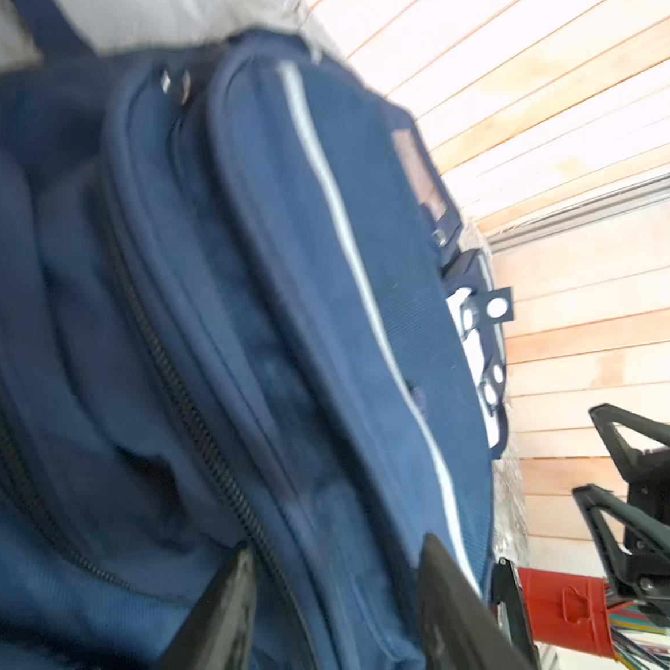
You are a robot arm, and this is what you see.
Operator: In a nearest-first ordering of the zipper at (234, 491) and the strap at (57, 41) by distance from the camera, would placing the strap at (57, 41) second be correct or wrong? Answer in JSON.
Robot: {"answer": "correct"}
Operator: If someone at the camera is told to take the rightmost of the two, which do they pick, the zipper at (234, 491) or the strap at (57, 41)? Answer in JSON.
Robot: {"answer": "the zipper"}
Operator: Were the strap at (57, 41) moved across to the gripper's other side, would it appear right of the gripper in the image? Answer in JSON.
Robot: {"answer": "yes"}
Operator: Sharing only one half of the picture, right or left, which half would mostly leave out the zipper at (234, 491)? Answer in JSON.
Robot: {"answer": "right"}
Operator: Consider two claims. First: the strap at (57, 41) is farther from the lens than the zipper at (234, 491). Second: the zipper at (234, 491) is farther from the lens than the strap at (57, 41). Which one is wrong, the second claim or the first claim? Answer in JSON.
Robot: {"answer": "the second claim"}
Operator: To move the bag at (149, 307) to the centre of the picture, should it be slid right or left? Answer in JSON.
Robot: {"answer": "right"}
